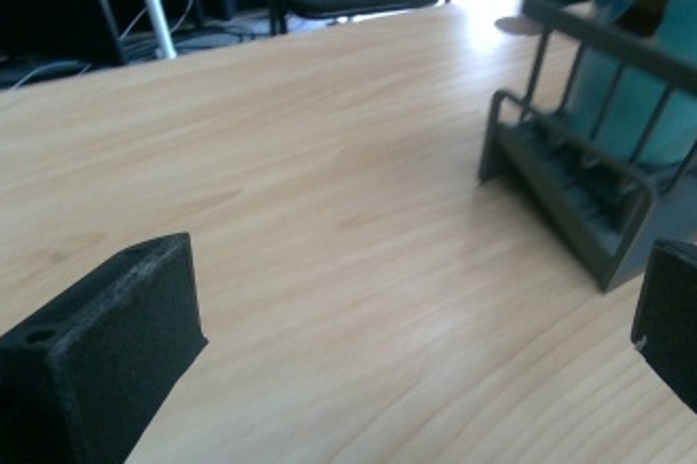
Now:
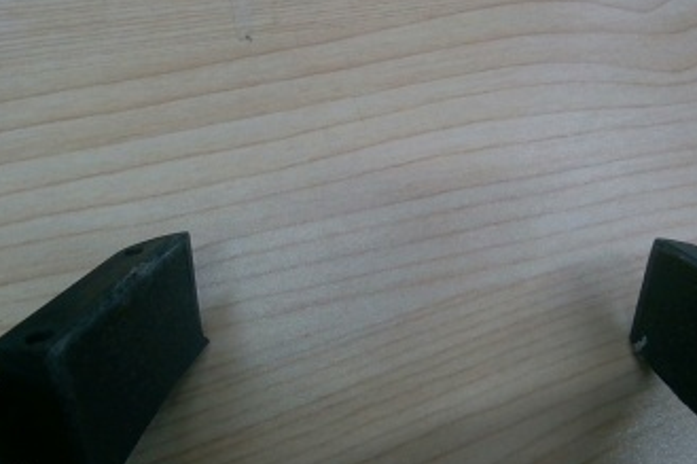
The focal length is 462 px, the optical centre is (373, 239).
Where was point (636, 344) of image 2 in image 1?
on the gripper
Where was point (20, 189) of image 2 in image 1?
out of view
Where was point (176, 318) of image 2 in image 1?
on the gripper
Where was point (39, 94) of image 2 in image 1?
out of view
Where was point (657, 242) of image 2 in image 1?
on the gripper
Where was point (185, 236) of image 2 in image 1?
on the gripper
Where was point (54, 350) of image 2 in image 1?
on the gripper
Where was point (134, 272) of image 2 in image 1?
on the gripper
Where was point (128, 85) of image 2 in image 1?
out of view
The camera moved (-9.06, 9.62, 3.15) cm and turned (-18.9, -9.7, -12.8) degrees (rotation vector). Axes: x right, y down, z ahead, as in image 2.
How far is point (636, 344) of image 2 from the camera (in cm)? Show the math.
Same point in image 1: it moves with the camera, so can't triangulate
Depth ~ 9.6 cm
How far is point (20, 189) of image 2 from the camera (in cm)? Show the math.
Same point in image 1: out of view, so can't triangulate
Depth ~ 10.9 cm
